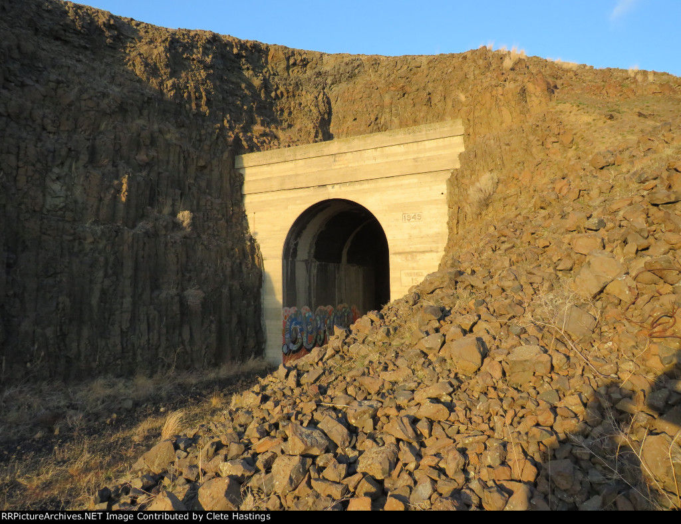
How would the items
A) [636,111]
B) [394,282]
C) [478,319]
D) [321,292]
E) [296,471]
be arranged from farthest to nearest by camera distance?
[321,292] → [394,282] → [636,111] → [478,319] → [296,471]

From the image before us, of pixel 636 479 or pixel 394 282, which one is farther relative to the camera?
pixel 394 282

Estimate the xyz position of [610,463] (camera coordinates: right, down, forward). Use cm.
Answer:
(280, 209, 475)

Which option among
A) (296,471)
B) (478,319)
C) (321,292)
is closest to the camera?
(296,471)

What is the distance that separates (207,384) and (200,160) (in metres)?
8.86

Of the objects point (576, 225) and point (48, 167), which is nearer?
point (576, 225)

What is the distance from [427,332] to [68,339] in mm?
11118

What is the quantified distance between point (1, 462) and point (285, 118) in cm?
1949

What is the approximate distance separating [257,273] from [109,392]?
738 centimetres

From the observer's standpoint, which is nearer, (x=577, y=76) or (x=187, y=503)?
(x=187, y=503)

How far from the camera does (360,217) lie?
2086 cm

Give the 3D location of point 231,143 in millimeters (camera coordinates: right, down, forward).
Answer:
(-4691, -5062, 19609)

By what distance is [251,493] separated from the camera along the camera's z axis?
550 centimetres

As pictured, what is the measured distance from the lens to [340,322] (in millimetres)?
20859

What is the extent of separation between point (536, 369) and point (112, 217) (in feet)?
45.2

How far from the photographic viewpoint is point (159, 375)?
14906mm

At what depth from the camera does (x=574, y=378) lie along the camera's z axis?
224 inches

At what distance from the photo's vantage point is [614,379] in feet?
18.1

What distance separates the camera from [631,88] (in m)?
14.5

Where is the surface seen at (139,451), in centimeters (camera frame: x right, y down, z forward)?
(-389, 366, 885)

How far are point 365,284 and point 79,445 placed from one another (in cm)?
1664

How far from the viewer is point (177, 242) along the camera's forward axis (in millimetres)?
16500

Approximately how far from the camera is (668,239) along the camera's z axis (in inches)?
260
